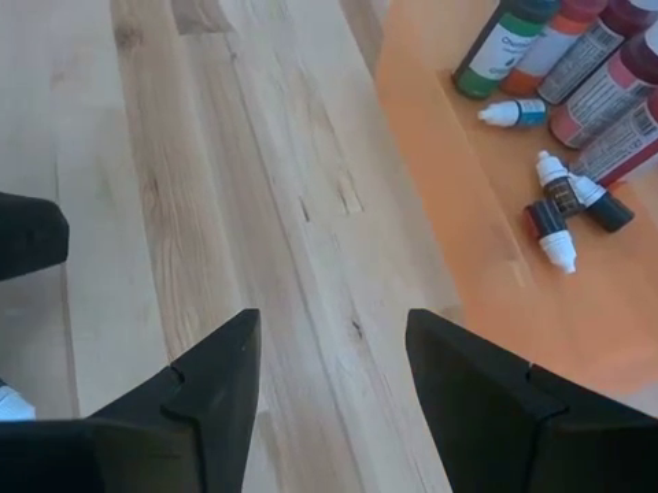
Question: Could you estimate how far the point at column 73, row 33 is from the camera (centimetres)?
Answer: 29.0cm

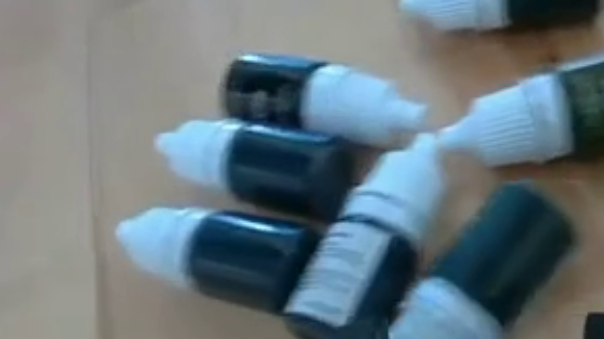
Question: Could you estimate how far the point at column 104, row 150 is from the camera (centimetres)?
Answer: 19.5cm

